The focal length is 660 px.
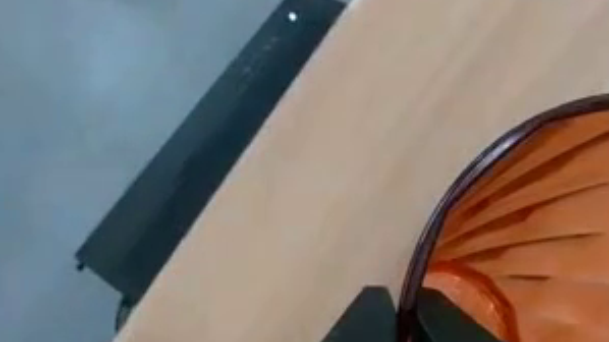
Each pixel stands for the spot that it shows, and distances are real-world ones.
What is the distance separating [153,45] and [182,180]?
645 mm

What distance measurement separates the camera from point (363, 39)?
1.030ft

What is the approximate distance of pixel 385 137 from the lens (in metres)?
0.302

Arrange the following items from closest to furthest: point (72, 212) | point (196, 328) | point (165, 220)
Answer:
1. point (196, 328)
2. point (165, 220)
3. point (72, 212)

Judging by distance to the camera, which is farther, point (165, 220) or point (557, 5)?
point (165, 220)

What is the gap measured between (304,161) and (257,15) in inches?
44.87

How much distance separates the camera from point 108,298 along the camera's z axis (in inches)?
49.89

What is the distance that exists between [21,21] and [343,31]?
1.291 metres

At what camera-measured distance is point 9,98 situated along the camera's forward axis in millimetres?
1388

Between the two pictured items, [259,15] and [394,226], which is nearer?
[394,226]

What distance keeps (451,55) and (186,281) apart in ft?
0.526

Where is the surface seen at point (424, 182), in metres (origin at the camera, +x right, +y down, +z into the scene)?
(0.055, 0.005, 0.296)

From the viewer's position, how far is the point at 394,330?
8.5 cm

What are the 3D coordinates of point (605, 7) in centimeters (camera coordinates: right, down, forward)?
(14.6, -7.9, 31.3)

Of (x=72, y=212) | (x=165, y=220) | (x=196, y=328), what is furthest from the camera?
(x=72, y=212)

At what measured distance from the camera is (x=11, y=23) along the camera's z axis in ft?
4.696

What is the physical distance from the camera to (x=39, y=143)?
53.41 inches

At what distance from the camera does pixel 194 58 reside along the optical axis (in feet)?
4.519

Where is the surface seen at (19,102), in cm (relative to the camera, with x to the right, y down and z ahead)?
(-57.5, -13.6, 138.3)

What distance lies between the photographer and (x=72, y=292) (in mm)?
1276

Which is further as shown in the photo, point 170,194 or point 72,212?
point 72,212

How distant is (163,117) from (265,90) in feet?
1.838

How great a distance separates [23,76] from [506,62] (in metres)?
1.285
